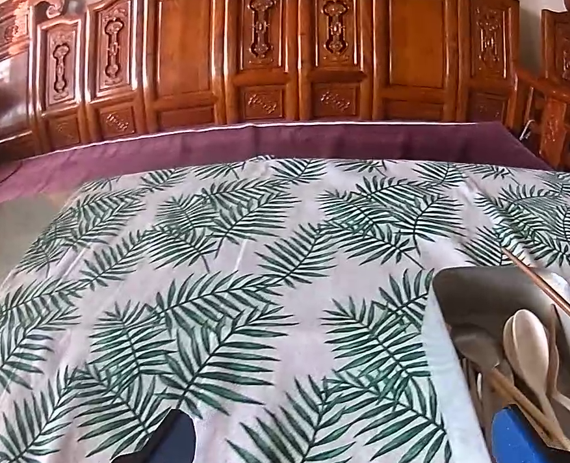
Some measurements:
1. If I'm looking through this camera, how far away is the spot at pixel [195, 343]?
Approximately 30.7 cm.
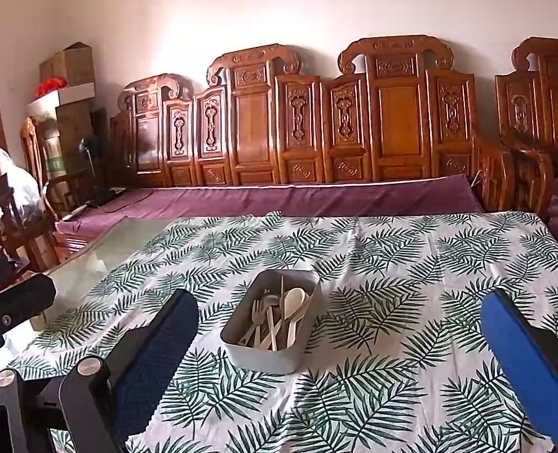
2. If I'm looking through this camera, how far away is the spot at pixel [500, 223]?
Approximately 75.1 cm.
